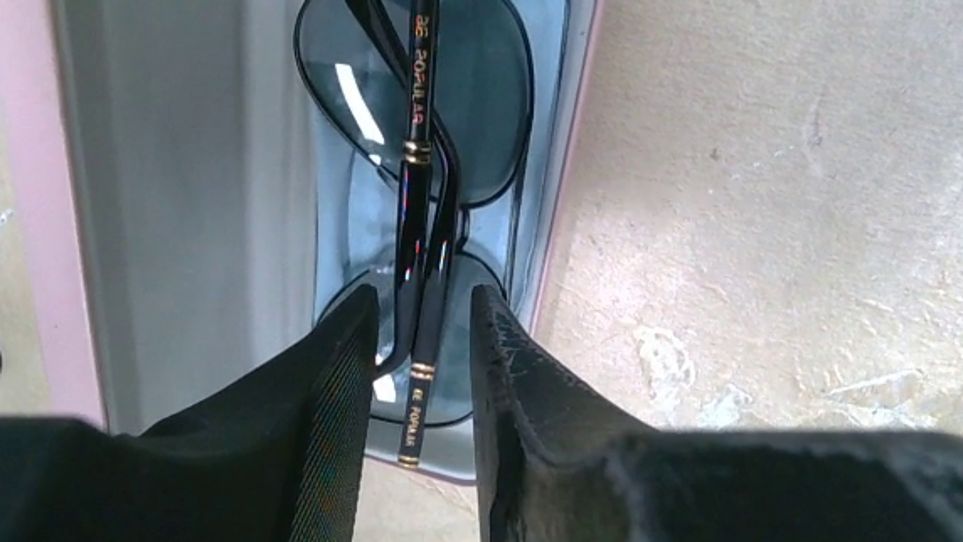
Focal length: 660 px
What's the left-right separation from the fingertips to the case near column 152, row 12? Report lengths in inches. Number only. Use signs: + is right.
-1.9
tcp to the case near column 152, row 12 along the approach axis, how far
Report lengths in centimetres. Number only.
2.2
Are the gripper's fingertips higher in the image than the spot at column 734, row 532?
yes
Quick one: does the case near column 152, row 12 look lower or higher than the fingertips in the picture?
higher
